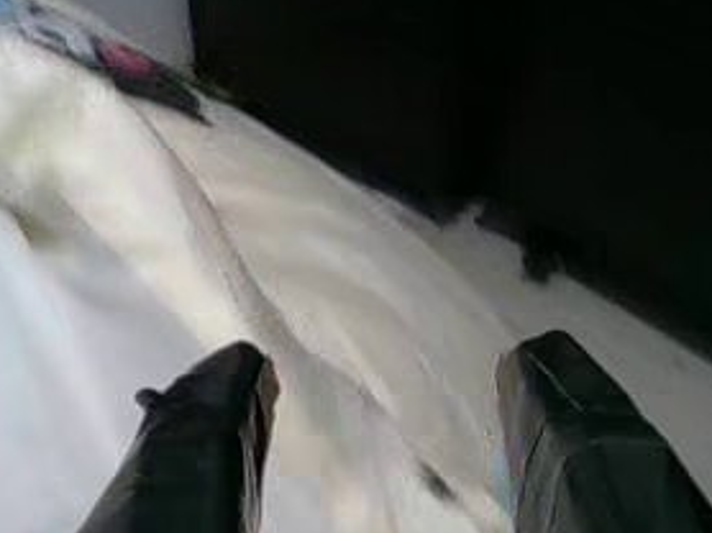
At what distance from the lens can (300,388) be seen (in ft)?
1.24

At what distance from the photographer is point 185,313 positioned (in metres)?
0.36

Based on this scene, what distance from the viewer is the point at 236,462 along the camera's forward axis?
0.08 meters

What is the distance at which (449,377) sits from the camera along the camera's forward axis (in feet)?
1.61

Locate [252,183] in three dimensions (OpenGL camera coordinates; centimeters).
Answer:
(-5.9, 4.8, -59.3)

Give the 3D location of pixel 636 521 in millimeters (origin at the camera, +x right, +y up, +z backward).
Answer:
(20, -18, -77)

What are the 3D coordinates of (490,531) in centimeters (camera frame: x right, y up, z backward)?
(5.1, -10.1, -40.5)

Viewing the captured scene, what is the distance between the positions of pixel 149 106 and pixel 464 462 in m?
0.33

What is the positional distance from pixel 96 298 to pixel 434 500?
0.482ft

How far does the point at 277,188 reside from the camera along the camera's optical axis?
0.59 metres

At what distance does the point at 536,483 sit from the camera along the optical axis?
0.308ft

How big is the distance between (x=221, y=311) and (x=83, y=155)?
3.23 inches

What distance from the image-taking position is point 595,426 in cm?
8.5

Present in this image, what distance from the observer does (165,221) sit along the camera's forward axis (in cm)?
37.8

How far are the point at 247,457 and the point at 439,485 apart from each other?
0.33 metres

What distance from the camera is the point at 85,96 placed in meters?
0.40
